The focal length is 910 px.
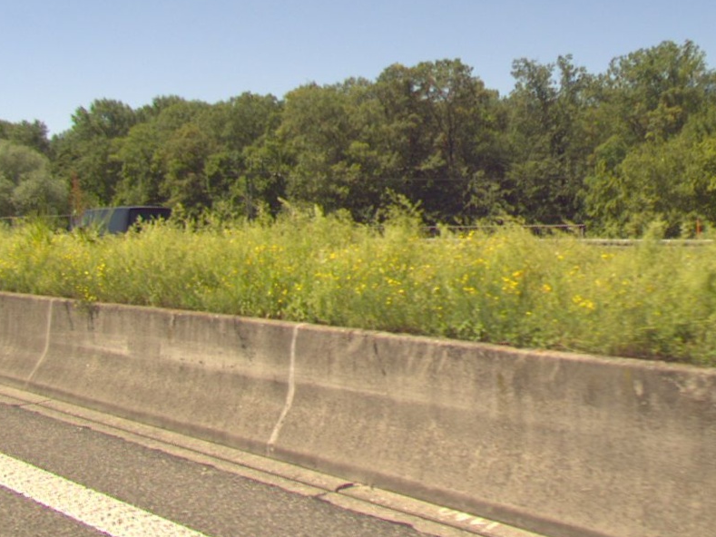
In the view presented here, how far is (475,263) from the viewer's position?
5797mm

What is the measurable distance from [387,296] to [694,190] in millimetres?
27074

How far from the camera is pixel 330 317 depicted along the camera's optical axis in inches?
258

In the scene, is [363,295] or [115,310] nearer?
[363,295]

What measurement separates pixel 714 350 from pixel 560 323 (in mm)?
926

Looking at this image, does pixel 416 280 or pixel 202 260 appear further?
pixel 202 260

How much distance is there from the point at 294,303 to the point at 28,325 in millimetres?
3717

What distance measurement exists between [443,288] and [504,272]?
421 mm

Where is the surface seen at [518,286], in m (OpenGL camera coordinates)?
(0.93, -0.10, -5.13)

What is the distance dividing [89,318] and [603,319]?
198 inches

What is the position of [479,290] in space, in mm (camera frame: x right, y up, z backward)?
(783, -138, -5723)

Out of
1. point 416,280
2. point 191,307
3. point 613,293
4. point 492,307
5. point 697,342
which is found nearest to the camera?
point 697,342

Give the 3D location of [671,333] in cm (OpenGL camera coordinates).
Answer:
(152, -30, -427)

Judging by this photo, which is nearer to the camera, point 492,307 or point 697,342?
point 697,342

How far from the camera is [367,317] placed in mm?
6227

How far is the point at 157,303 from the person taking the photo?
25.7 ft

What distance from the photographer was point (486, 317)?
5.23 meters

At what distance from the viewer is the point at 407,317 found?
563 centimetres

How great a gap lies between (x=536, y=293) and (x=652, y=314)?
99cm

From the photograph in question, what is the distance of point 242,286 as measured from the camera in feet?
23.7

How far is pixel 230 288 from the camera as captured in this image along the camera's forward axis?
7.06 meters

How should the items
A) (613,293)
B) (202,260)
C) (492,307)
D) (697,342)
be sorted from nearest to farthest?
1. (697,342)
2. (613,293)
3. (492,307)
4. (202,260)

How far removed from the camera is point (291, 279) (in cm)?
690
